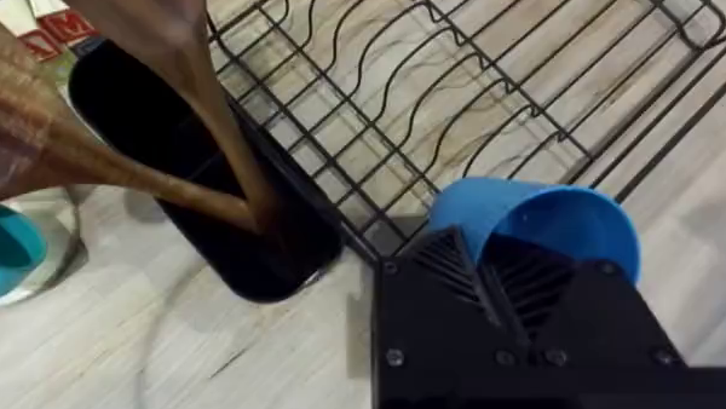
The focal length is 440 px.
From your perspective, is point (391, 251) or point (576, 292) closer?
point (576, 292)

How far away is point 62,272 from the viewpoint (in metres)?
0.307

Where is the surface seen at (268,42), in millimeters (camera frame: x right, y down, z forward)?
(-76, -130, 357)

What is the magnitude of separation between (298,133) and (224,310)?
0.464 feet

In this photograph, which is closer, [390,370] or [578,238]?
[390,370]

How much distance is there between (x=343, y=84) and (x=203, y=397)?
0.827ft

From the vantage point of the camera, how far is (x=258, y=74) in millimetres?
350

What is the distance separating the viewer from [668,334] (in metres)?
0.332

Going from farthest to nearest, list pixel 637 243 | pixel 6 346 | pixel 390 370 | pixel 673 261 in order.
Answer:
1. pixel 673 261
2. pixel 6 346
3. pixel 637 243
4. pixel 390 370

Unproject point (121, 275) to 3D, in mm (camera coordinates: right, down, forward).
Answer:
(-170, 50, 310)

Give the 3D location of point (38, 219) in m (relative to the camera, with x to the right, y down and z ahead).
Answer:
(-0.218, 0.010, 0.295)

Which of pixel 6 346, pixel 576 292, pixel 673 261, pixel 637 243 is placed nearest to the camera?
pixel 576 292

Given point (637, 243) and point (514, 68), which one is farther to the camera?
point (514, 68)

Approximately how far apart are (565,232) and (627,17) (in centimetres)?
29.3

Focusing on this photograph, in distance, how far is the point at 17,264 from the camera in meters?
0.250

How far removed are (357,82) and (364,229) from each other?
120 mm

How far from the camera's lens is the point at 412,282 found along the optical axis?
15.2cm

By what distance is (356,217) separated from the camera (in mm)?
330

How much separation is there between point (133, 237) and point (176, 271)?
40 millimetres

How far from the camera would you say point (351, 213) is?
0.331m

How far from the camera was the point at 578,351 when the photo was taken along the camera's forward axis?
0.123m

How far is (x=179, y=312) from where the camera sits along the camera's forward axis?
307 millimetres

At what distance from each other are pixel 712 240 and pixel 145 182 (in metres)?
0.409
